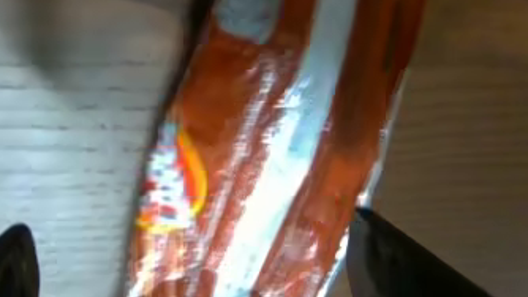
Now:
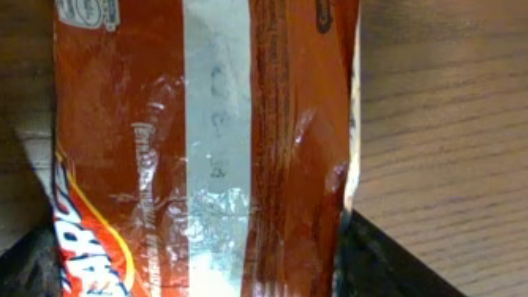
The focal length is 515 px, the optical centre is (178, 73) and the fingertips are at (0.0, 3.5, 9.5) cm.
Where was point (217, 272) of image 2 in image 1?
[264, 214]
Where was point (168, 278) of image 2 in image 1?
[226, 213]
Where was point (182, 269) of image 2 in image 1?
[239, 208]
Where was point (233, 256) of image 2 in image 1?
[280, 205]
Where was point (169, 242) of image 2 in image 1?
[238, 188]
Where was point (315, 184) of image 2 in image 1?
[348, 164]
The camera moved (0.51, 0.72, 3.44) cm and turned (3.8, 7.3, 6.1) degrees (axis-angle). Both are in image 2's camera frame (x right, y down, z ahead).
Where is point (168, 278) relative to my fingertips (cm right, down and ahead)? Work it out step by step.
Match in image 1: (226, 213)
Lens distortion: small
Without the rotation = (226, 213) rotated by (-3.8, -7.3, -6.1) degrees = (177, 247)
Disparity in y = 247 - 278 = -31 px
Pixels from centre = 247 - 73 = 174 px
Depth = (focal length * move down - pixels from centre * move ahead) / disparity = (515 * 0.72 - 174 * 3.44) / (-31) = (370.8 - 598.56) / (-31) = -227.76 / (-31) = 7.3 cm
Right of the camera = (x - centre x) * depth / focal length = (168 - 178) * 7.3 / 515 = -0.1 cm
Down from the camera = (y - centre y) * depth / focal length = (278 - 73) * 7.3 / 515 = 2.9 cm
From the fingertips = (right, down, depth) - fingertips = (-0.1, 2.9, 7.3) - (0.0, 3.5, 9.5) = (-0.1, -0.6, -2.2) cm
If I closed now, would that point be between the fingertips? maybe
